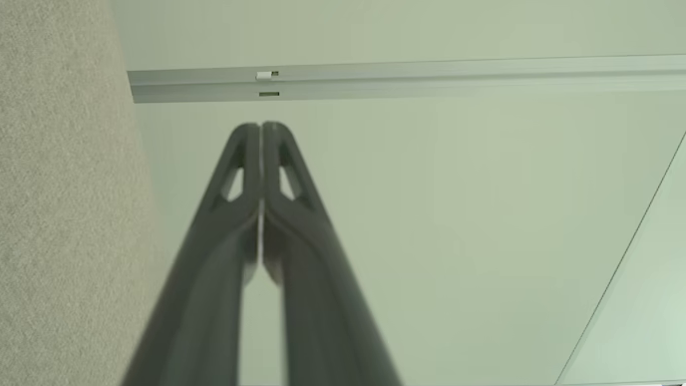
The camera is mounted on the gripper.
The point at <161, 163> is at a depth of 89 cm.
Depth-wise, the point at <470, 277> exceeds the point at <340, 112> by 36 cm.
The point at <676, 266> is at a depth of 122 cm.
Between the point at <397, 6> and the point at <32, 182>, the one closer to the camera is the point at <32, 182>.
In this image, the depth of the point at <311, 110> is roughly 85 cm.
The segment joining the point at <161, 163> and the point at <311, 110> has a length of 30 cm.
